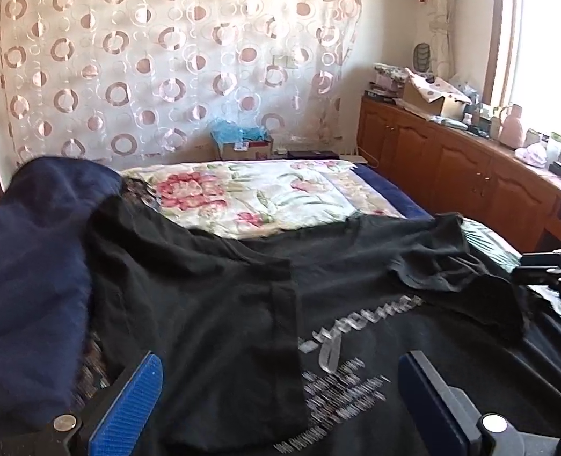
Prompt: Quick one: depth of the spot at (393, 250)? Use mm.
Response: 389

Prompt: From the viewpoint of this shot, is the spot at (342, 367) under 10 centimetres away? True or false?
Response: False.

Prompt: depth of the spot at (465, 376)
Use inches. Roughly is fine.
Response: 9

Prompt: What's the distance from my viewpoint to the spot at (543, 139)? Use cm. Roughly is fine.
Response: 123

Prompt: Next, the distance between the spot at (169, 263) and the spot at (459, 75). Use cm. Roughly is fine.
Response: 218

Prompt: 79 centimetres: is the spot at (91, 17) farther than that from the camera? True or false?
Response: True.

